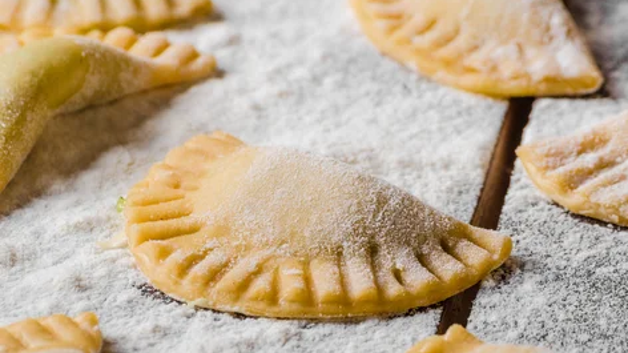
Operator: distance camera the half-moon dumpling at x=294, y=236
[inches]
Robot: approximately 11.1 in
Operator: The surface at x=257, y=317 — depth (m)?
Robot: approximately 0.275 m
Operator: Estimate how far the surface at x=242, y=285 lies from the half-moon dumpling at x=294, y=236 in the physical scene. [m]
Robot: approximately 0.016 m
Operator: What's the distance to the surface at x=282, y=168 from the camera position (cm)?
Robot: approximately 29.1 cm
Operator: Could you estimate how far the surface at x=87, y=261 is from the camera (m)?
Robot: approximately 0.287 m
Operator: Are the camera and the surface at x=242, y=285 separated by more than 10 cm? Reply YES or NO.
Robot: YES
